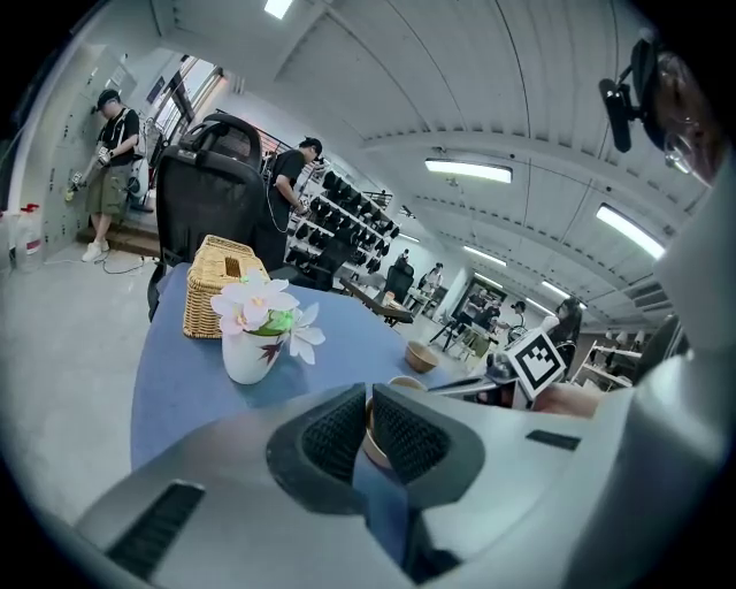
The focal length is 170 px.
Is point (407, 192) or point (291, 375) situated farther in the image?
point (407, 192)

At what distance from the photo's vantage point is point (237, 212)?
14.59 inches

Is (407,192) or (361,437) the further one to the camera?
(407,192)

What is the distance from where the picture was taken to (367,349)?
1.499 feet

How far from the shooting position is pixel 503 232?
9.438 ft

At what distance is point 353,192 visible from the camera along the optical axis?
2543 mm

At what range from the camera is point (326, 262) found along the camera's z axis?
2017 millimetres

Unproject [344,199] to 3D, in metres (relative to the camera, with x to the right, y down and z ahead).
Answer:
(-0.329, -1.583, 2.572)

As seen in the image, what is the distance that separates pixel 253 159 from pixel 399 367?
73.0 cm

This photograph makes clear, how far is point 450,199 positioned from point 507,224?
4.257 ft

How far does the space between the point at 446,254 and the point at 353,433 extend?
5.314 metres

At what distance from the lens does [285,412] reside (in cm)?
6.8

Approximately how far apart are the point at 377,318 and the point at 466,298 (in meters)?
5.034

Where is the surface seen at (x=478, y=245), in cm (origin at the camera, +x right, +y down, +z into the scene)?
(312.0, -142.5, 415.0)

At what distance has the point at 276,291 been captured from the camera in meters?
0.171

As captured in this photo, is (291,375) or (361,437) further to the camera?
(291,375)

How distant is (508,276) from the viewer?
13.606 feet

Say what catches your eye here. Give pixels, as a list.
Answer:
- wicker basket (201, 301)
